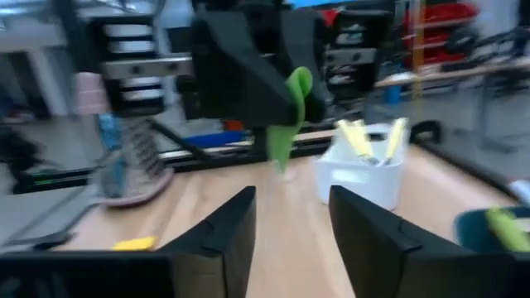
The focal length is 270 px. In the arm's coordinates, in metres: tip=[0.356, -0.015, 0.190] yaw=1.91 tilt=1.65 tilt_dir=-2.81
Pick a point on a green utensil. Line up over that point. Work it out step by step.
Green utensil: pixel (281, 143)
Going straight down, the gripper lands at: (292, 195)
Gap right in the picture ≈ -0.002 m
Gap up in the picture ≈ 0.020 m
Picture right, in the arm's axes = (cos(yaw), sin(yaw)) = (cos(1.91), sin(1.91)) = (-0.333, 0.943)
Picture up, in the arm's axes = (-sin(yaw), cos(yaw)) = (-0.943, -0.333)
Move = gap right × picture right + gap up × picture up = -0.002 × (-0.333, 0.943) + 0.020 × (-0.943, -0.333) = (-0.018, -0.009) m
Goal = tip + move = (0.356, -0.015) + (-0.018, -0.009) = (0.338, -0.024) m
Distance to move = √((-0.018)² + (-0.009)²) = 0.02012 m
Lined up before the move (within 0.02 m)? 0.02012 ≥ 0.02, so no
